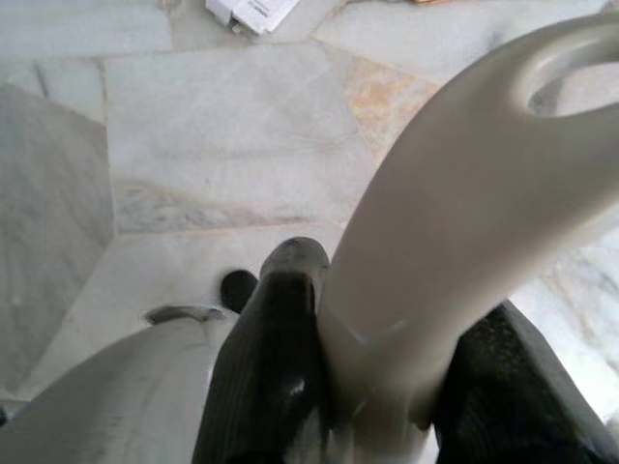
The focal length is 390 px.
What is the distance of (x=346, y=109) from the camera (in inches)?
25.78

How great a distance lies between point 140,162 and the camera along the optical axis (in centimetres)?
65.0

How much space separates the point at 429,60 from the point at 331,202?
297 mm

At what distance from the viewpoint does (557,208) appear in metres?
0.065

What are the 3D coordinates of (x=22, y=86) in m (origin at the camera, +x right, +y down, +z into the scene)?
(-0.491, -0.241, 0.674)

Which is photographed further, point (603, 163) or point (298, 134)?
point (298, 134)

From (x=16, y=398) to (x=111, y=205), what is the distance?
35.2cm

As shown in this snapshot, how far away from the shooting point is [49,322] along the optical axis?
64.3 cm

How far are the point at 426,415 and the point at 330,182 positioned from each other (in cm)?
59.0

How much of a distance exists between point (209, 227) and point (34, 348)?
0.352m

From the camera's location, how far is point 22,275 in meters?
0.650

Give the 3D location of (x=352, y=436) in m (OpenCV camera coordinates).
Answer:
(0.007, 0.034, 0.064)

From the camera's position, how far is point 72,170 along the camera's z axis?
655 mm

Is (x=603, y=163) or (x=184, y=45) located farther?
(x=184, y=45)

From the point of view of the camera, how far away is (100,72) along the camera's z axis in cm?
66.7

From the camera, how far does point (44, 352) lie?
64.2cm
